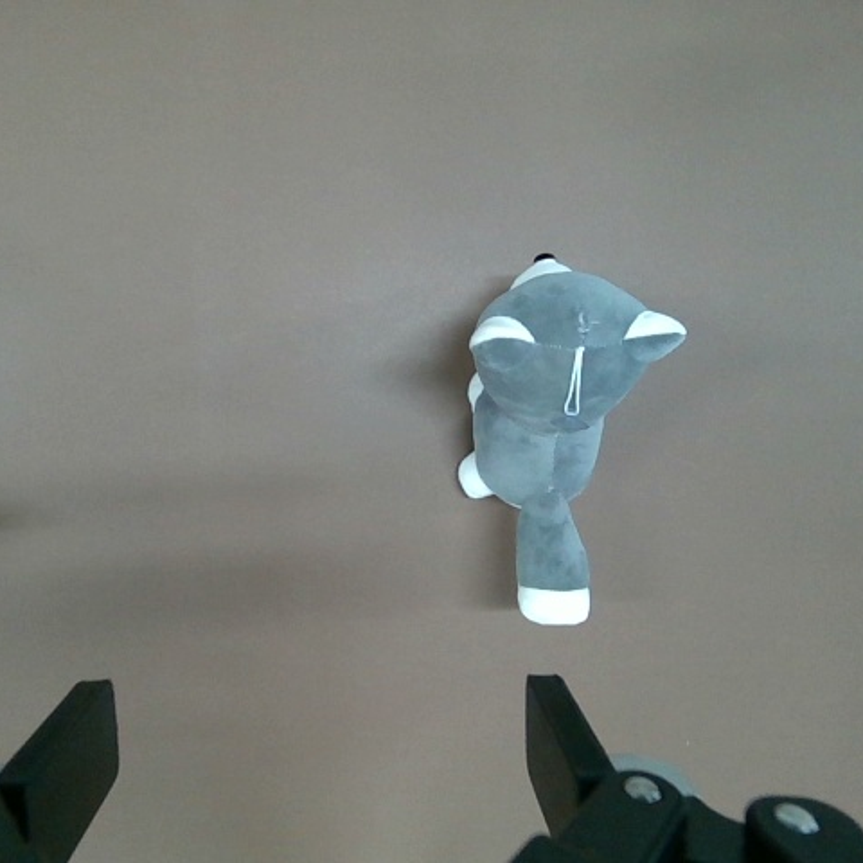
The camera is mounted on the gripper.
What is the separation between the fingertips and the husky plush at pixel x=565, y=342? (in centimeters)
33.7 centimeters
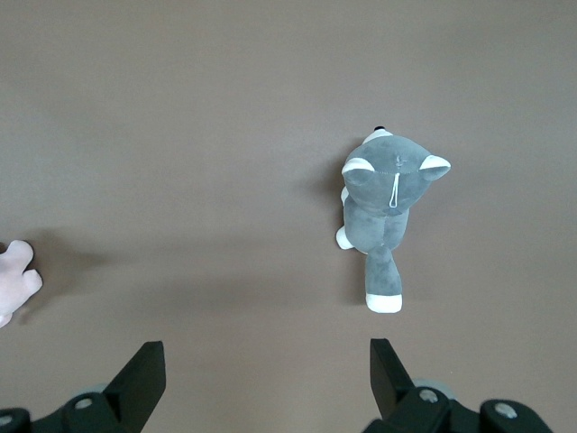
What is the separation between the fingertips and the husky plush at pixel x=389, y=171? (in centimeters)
33.6 centimeters
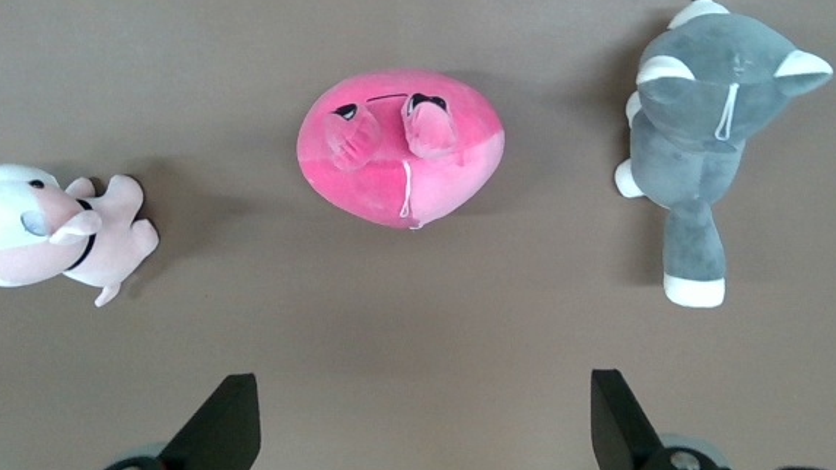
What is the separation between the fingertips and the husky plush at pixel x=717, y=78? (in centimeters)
35.2 centimeters
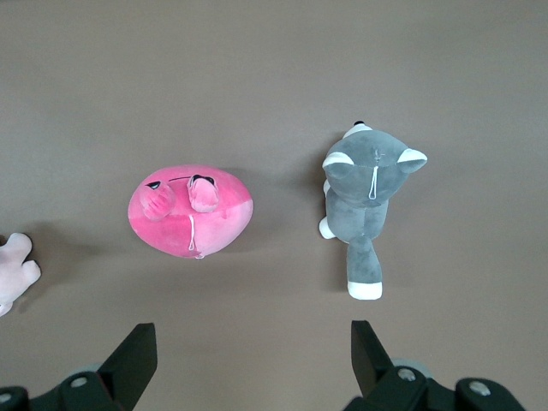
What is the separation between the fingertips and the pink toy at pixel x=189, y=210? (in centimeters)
30.4 centimeters
